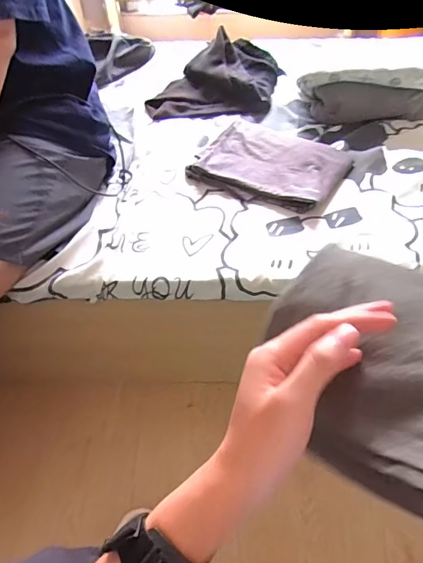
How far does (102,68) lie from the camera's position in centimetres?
115.2

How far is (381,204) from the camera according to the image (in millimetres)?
813

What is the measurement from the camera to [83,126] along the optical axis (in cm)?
78.2

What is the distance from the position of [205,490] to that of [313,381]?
0.302 feet

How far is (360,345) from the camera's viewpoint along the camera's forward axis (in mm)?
347

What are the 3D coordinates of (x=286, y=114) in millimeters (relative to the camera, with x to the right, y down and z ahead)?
(176, -394, 1025)

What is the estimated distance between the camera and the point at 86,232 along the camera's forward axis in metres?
0.777

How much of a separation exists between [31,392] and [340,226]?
696 millimetres

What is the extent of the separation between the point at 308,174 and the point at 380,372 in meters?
0.589

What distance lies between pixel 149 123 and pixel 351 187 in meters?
0.497

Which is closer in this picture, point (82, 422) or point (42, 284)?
point (42, 284)

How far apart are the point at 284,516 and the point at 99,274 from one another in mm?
532

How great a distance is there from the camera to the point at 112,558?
0.831ft

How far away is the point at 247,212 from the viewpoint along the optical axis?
2.641 feet

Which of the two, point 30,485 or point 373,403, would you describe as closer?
point 373,403

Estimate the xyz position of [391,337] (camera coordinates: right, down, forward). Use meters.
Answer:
(0.141, 0.044, 0.342)

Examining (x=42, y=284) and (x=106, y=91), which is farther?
(x=106, y=91)

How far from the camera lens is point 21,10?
25.98 inches

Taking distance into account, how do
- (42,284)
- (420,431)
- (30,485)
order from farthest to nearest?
(30,485) → (42,284) → (420,431)

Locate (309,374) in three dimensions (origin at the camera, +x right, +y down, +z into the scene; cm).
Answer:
(5.8, 5.5, 25.8)

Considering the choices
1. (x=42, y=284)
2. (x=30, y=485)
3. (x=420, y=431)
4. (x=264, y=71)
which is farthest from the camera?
(x=264, y=71)

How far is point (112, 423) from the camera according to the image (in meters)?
0.919

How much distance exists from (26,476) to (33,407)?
0.130m
